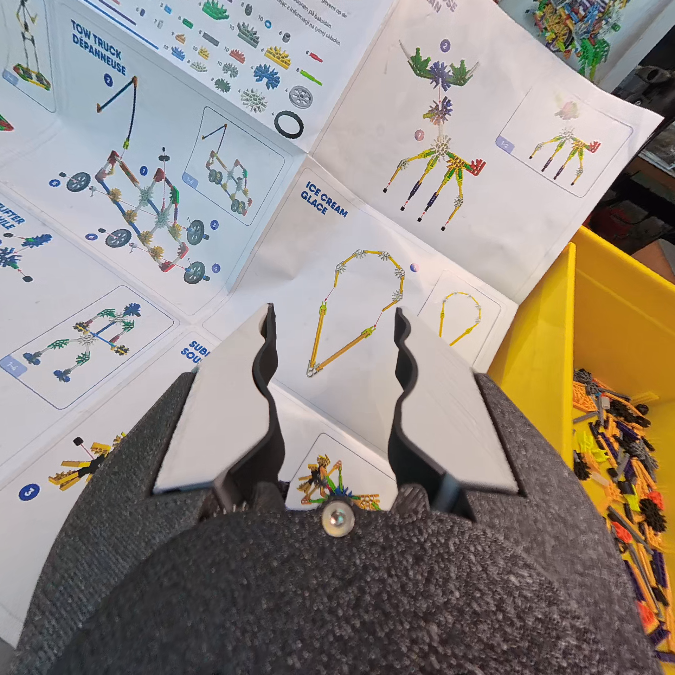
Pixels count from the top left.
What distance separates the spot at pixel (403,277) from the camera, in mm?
It's roughly 202 mm from the lens.
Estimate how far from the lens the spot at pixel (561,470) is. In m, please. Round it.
Around 0.06 m.
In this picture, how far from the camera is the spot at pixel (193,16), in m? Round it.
It's 0.18 m away.
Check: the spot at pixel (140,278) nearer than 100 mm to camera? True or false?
False
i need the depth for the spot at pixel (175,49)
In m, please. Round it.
Estimated at 0.18 m.
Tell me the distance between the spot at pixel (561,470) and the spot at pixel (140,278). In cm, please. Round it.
It comes to 23 cm.
